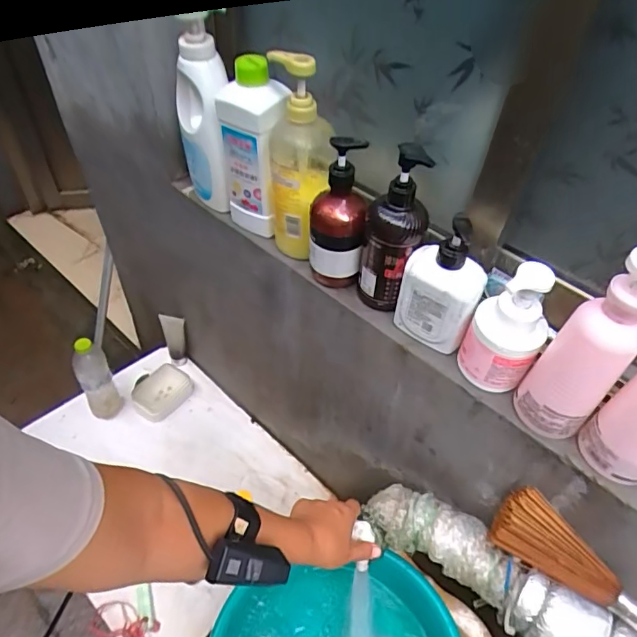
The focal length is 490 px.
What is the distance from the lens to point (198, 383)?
1186mm

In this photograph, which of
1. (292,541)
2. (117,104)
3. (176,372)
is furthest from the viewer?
(176,372)

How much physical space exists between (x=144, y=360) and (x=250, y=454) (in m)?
0.367

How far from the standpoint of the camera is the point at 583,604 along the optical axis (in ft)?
1.799

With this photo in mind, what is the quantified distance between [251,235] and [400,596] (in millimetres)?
595

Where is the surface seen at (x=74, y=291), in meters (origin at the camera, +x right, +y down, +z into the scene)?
(-0.908, -0.101, 1.811)

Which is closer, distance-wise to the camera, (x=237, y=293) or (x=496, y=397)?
(x=496, y=397)

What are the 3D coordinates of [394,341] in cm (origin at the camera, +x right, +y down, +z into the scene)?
(9.6, 3.0, 61.7)

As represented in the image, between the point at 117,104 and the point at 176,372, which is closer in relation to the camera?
the point at 117,104

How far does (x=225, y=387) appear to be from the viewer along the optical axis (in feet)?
3.721

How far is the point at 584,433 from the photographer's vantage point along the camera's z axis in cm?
51.6

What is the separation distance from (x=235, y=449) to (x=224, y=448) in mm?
25

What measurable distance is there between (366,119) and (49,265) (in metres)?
1.673

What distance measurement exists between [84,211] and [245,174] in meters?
1.635

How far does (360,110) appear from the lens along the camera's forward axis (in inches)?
24.25

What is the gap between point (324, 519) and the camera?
0.566 meters

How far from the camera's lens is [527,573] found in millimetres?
572

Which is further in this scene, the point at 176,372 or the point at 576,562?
the point at 176,372

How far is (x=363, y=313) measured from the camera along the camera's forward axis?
64.4 centimetres

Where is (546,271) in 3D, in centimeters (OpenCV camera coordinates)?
(22.0, -4.6, 47.0)

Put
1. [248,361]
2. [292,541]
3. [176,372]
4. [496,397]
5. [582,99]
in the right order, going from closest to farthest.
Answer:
[582,99] < [292,541] < [496,397] < [248,361] < [176,372]

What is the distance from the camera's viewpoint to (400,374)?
0.636 m

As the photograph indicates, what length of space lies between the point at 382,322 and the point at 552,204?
0.784 feet
